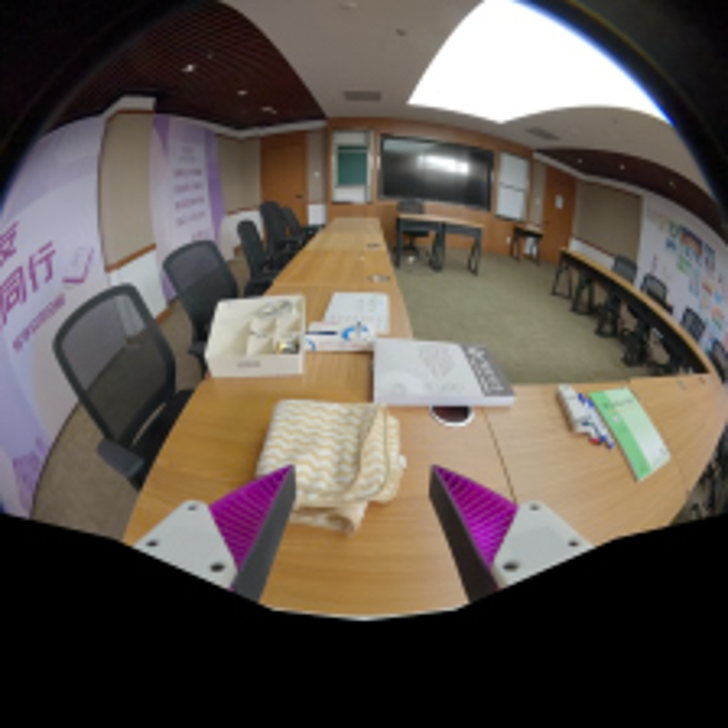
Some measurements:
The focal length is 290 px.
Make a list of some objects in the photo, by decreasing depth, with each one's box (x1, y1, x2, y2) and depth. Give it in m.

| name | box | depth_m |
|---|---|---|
| large black display screen | [380, 136, 494, 211] | 4.375 |
| black mesh office chair | [396, 198, 432, 257] | 4.280 |
| black mesh office chair | [280, 208, 322, 244] | 2.701 |
| black mesh office chair | [260, 202, 302, 266] | 2.256 |
| black mesh office chair | [237, 221, 280, 296] | 1.863 |
| black mesh office chair | [162, 240, 240, 377] | 1.207 |
| white storage box | [205, 296, 306, 377] | 0.583 |
| white thick book | [374, 338, 514, 406] | 0.564 |
| folded yellow striped towel | [257, 400, 403, 533] | 0.355 |

